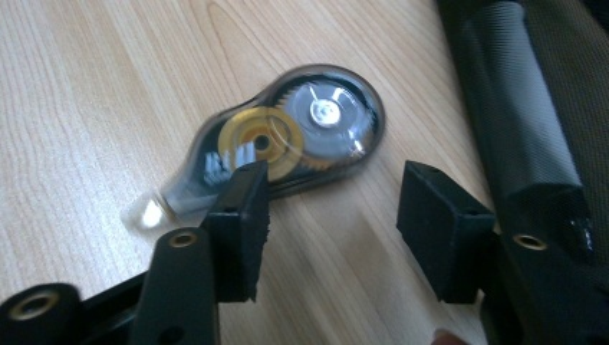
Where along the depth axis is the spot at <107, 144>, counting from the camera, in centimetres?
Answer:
About 12.1 cm.
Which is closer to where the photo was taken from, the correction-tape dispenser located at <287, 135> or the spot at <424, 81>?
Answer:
The correction-tape dispenser located at <287, 135>.
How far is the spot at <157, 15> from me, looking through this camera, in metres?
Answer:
About 0.151 m.
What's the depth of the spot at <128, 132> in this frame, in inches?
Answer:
About 4.9 in.
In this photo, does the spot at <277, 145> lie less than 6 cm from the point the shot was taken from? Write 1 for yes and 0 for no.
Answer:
0
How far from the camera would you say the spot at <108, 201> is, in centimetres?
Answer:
About 11.2 cm.
